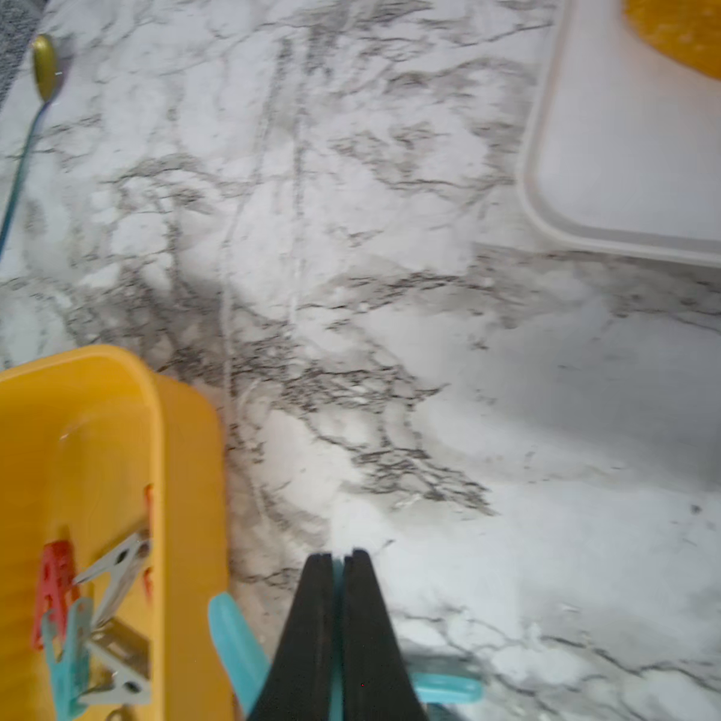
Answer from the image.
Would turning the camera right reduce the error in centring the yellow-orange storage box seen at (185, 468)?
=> No
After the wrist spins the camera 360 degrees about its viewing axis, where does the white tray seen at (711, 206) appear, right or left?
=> Right
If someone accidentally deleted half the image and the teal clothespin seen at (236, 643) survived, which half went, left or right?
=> Right
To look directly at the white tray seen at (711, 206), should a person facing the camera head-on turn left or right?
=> Left
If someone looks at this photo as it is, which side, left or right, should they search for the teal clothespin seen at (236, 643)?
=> Left
